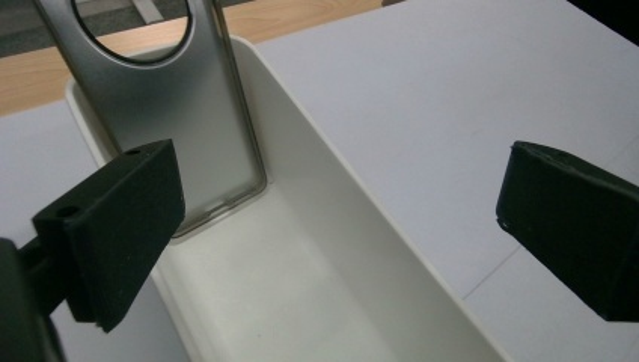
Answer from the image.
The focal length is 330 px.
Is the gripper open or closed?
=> The gripper is open.
Work out which of the spot at 433,287 and the spot at 329,329 is closer to the camera.
=> the spot at 433,287
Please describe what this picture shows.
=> The picture shows a pale, open rectangular container on a white surface, with a grey metallic panel that has a round opening leaning inside one end and two dark gripper fingers in the foreground.
I need to know if the spot at 513,79 is closer than 22 inches to the camera. Answer yes or no.
=> yes
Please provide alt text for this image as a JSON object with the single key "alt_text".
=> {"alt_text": "View between two black gripper fingers of an off-white open box holding an upright silver-grey panel with a circular hole"}
Estimate the distance from the camera to the point at 169,113. No need to be exact. Say it as you would aloud.
=> seven inches
